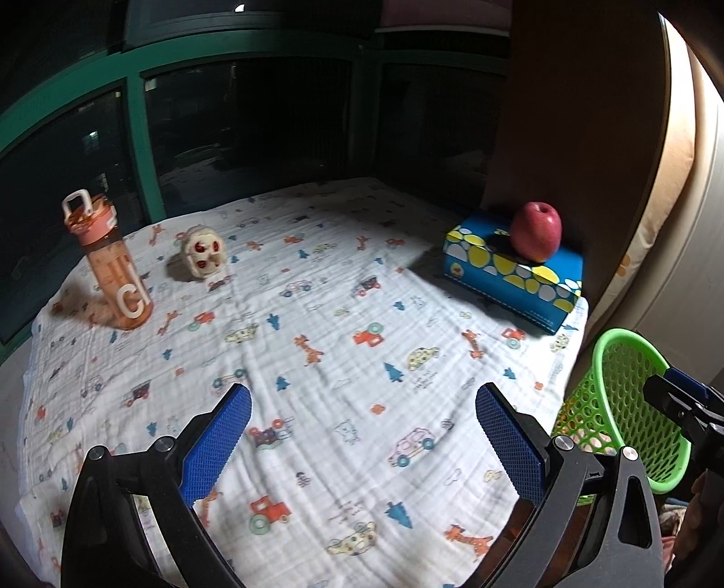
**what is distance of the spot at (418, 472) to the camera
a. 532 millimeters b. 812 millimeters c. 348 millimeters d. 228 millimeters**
d

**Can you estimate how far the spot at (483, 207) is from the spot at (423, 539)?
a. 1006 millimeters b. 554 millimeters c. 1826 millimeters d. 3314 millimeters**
b

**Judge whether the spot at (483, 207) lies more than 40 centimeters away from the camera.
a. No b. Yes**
b

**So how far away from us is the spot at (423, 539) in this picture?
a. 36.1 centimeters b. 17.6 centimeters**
b

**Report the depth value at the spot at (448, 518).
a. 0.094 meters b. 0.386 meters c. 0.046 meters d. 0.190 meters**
d

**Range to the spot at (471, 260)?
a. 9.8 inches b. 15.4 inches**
b

